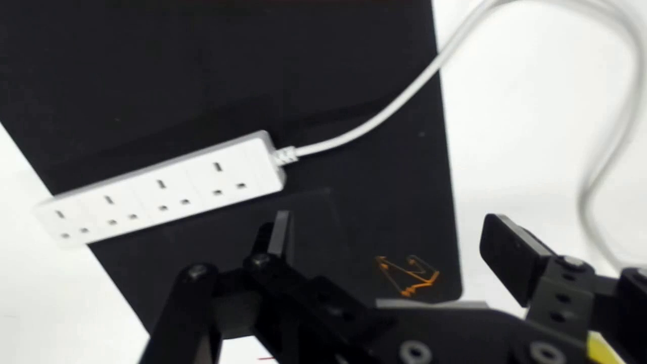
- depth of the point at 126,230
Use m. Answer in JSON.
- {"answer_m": 0.322}
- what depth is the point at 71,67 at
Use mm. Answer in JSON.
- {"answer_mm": 280}
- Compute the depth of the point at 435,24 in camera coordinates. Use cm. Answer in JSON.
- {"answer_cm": 25.0}
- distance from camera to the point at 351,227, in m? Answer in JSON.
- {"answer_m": 0.333}
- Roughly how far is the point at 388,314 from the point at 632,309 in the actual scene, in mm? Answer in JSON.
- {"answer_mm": 77}
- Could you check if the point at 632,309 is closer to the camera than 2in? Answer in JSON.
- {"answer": false}
